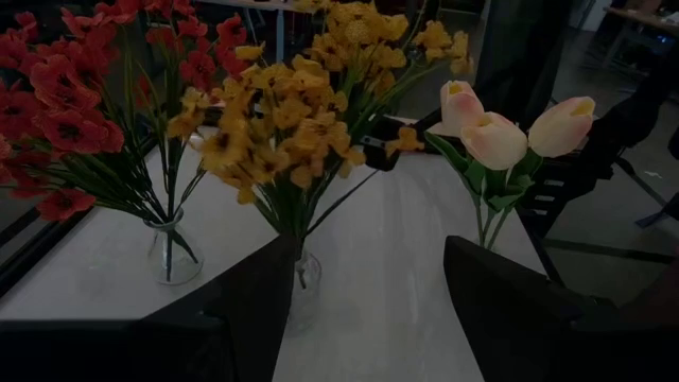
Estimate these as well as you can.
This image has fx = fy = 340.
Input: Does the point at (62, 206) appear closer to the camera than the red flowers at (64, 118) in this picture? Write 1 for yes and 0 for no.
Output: 0
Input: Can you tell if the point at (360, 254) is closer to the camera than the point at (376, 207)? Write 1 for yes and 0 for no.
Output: 1
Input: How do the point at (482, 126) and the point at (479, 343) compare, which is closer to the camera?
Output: Looks like the point at (479, 343).
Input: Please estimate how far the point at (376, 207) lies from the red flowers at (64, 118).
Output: Roughly 0.476 m.
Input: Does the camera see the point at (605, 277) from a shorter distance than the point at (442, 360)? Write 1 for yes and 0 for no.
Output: 0
